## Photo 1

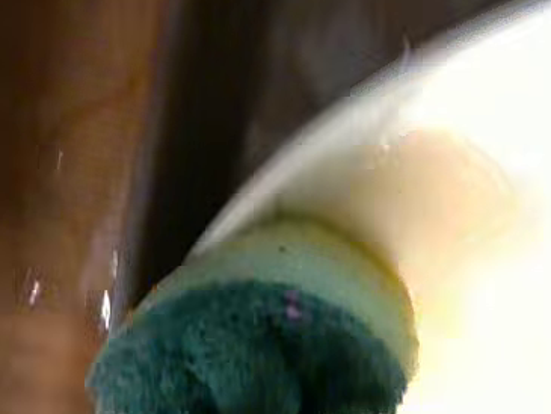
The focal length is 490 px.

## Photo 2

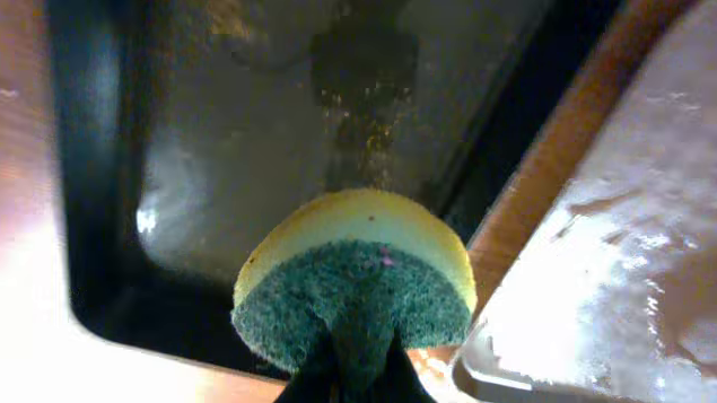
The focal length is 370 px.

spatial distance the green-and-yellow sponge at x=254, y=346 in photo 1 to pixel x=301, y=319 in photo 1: 0.008 metres
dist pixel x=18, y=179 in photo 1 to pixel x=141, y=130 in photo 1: 0.028 metres
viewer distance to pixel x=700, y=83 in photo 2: 0.175 metres
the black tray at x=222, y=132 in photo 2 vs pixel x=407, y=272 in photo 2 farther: The black tray at x=222, y=132 in photo 2
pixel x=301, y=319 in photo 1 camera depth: 0.075 metres
